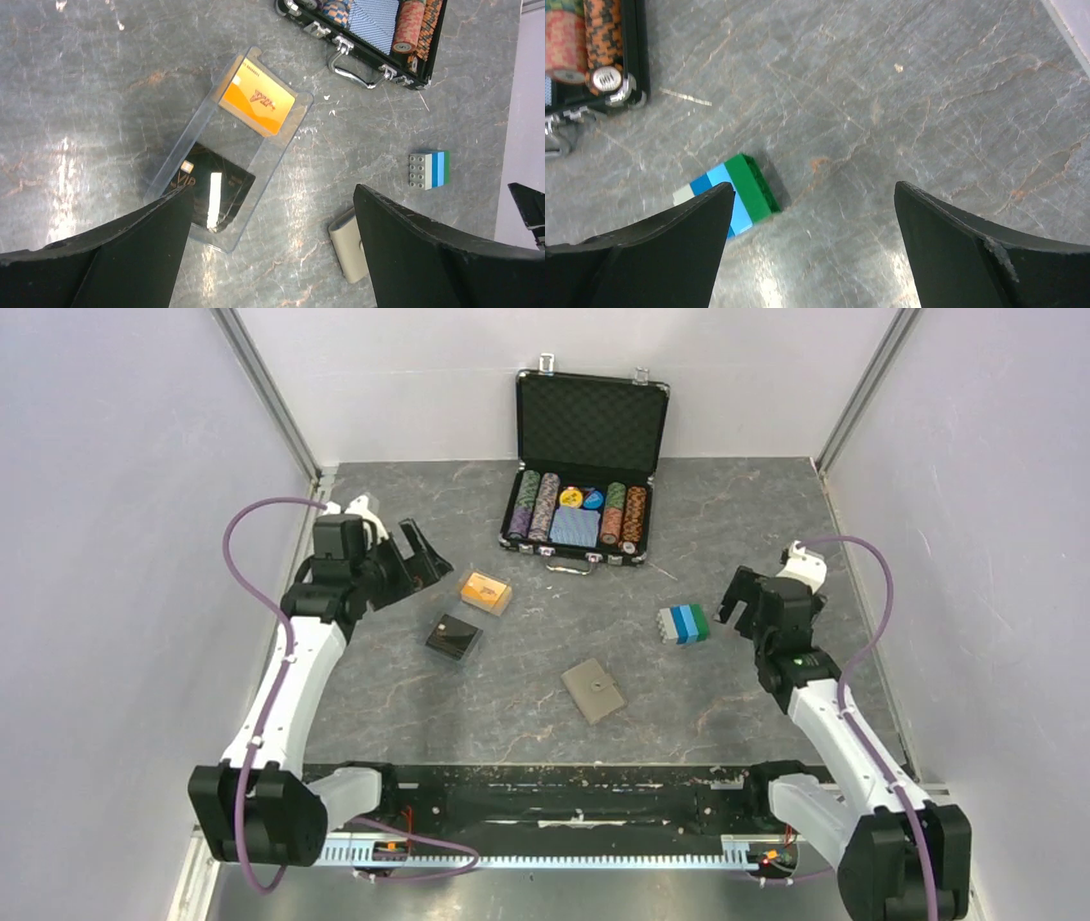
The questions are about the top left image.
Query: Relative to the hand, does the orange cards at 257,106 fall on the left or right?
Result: Left.
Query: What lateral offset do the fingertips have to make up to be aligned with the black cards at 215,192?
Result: 6.3 cm left.
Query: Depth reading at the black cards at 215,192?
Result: 29.7 cm.
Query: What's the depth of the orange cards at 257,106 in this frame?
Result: 32.2 cm.
